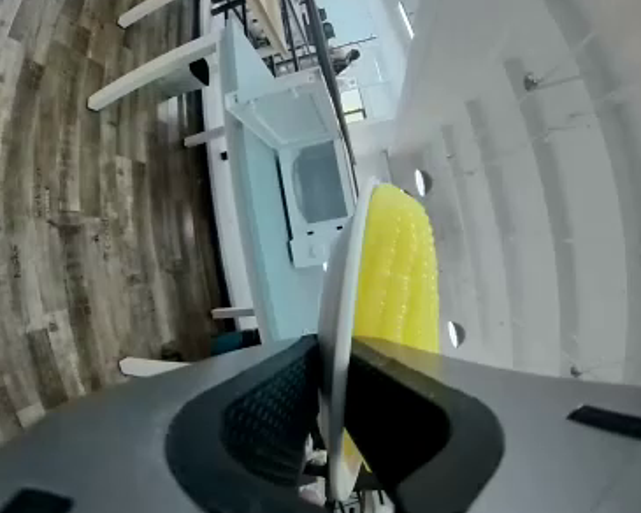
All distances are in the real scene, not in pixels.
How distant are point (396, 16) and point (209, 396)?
5.95 meters

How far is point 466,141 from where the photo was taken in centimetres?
468.9

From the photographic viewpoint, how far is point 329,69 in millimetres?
1487

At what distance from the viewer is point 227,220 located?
1791 millimetres

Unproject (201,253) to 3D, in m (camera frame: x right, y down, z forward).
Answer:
(-0.733, -0.003, 1.567)

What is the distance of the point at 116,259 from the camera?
975mm

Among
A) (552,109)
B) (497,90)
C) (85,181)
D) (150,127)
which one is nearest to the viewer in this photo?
(85,181)

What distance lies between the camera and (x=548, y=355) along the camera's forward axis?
3508 mm

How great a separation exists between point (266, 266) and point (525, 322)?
521.6cm

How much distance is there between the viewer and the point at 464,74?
3.33 metres

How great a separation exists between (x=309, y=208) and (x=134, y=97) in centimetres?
112.5

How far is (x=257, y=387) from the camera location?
0.08 m

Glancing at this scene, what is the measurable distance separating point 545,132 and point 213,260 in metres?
4.24

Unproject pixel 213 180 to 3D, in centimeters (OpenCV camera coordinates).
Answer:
(-74.1, -50.9, 169.9)

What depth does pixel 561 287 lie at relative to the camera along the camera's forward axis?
3.09 metres

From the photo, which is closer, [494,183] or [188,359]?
[188,359]

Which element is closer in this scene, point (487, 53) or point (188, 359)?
point (188, 359)

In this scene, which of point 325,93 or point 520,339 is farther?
point 520,339

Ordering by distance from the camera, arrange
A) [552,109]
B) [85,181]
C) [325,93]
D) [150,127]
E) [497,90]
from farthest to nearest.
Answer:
[497,90]
[552,109]
[150,127]
[85,181]
[325,93]

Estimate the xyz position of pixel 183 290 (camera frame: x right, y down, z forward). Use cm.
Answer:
(-74.5, 20.2, 137.9)

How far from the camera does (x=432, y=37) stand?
98.95 inches

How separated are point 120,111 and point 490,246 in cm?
585.7

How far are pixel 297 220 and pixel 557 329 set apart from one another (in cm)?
457.2
